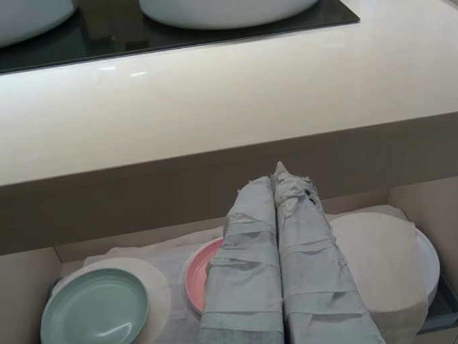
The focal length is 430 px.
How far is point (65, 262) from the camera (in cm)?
97.6
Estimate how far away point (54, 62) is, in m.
0.605
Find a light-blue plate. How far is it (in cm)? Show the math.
Location: (95, 314)
Opposite edges: (42, 318), (147, 318)
Size in the image = 147 − 42 = 105 px
True size ≈ 18.9 cm
Depth = focal length × true size ÷ size in the image = 430 × 18.9 ÷ 105 = 77.4 cm
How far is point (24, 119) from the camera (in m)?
0.493
